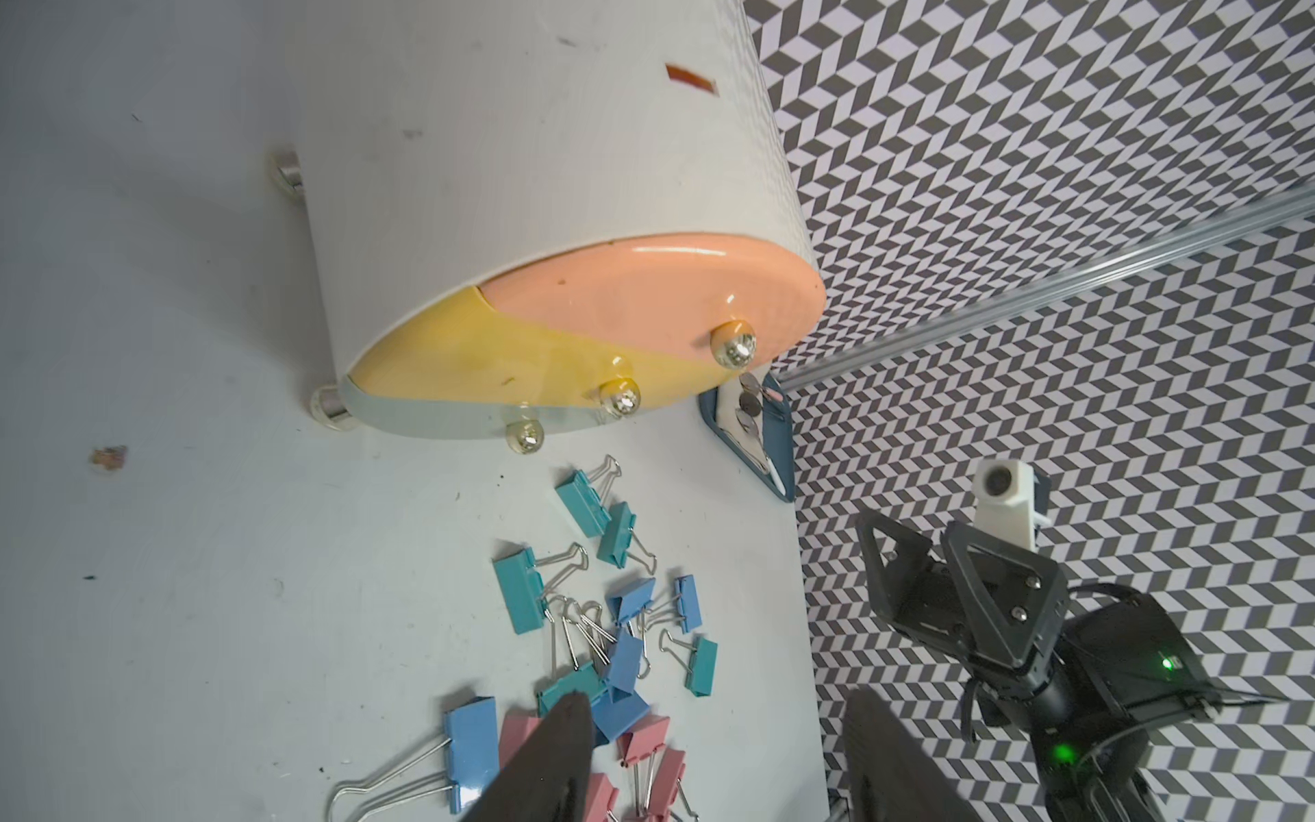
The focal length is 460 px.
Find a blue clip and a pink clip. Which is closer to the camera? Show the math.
Blue clip: pixel (468, 723), depth ≈ 27.2 cm
Pink clip: pixel (641, 743), depth ≈ 38.9 cm
Compare the depths: 27.2 < 38.9
Answer: blue clip
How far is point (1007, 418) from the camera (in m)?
0.776
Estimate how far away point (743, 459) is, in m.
0.712
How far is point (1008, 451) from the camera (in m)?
0.765
